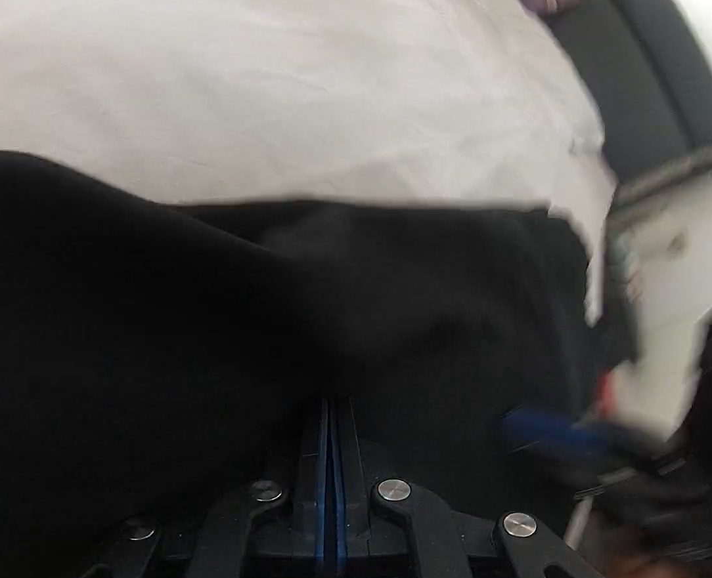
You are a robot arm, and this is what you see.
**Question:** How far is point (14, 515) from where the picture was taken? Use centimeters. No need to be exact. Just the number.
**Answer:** 5

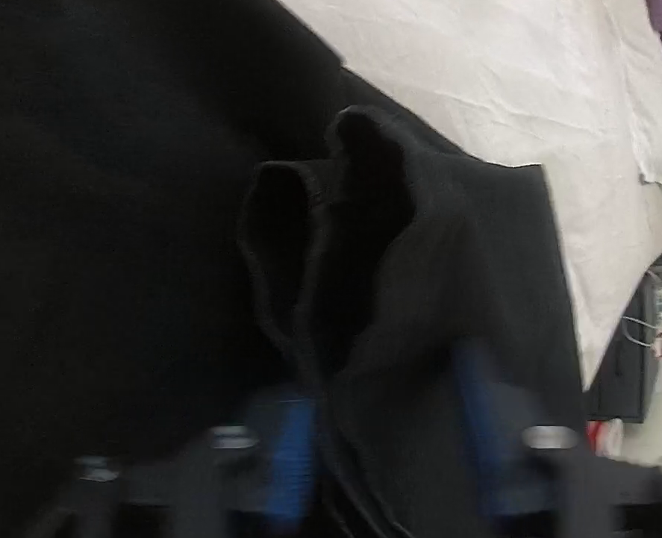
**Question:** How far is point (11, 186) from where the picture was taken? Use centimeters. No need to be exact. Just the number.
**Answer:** 9

